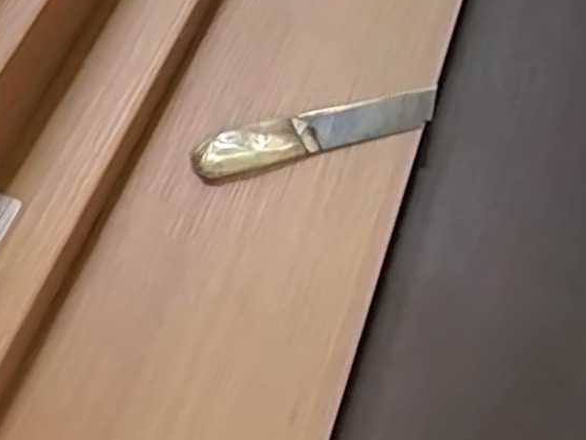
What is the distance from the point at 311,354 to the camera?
0.968ft

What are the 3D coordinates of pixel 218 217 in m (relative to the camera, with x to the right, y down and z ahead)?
(-0.029, -0.001, 0.321)

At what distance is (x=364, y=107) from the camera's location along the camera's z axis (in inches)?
13.41

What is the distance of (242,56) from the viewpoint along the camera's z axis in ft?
1.17

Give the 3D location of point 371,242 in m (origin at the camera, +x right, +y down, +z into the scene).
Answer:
(0.030, 0.009, 0.314)

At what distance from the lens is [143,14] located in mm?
331

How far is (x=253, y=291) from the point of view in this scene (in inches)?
12.11

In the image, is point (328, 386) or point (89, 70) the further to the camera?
point (89, 70)

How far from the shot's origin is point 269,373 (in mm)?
291

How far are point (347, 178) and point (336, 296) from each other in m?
0.05

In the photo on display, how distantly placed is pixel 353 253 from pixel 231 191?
0.178ft

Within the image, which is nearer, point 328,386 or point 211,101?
point 328,386

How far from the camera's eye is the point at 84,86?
0.31 m

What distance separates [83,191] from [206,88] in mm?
71

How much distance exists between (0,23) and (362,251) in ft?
0.51

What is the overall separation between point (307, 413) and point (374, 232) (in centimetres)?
7.4

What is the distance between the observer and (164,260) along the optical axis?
309 mm

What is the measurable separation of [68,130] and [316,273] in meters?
0.11

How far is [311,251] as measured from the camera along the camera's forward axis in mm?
315

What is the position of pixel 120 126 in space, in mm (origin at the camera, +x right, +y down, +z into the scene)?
(-67, -36, 310)
